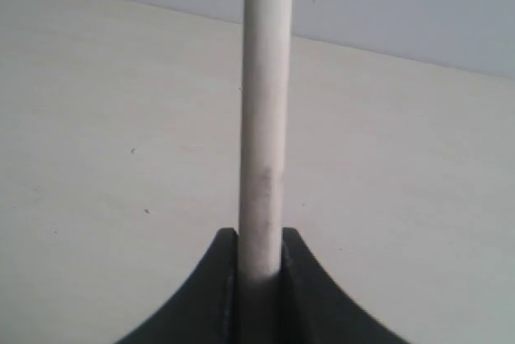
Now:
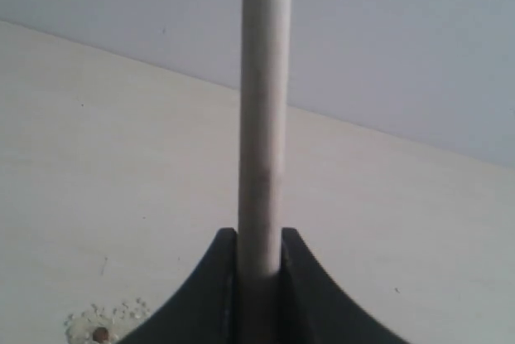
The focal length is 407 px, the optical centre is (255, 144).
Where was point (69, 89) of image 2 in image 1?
[228, 70]
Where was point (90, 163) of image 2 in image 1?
hidden
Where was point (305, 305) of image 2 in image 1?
on the gripper
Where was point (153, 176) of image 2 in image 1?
[311, 159]
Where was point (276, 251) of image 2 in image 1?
moved
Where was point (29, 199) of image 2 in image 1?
[205, 184]
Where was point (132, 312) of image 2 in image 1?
hidden
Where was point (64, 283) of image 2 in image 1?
hidden
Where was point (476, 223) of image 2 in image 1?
out of view
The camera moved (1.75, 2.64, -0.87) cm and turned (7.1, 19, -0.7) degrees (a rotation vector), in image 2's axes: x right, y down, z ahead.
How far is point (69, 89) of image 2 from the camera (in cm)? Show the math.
Same point in image 1: (228, 70)
Lens distortion: small
Without the rotation = (228, 70) rotated by (-7.1, -19, 0.7) degrees = (86, 117)
Shift in y = 117 - 89 = 28 px
Pixels from centre = 117 - 144 = -27 px
Depth = (focal length * move down - pixels from centre * move ahead) / shift = (407 * 2.64 - (-27) * (-0.87)) / 28 = (1074.48 - 23.49) / 28 = 1050.99 / 28 = 37.5 cm
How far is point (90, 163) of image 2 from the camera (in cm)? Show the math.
Same point in image 1: hidden, so can't triangulate
Depth ≈ 31.1 cm
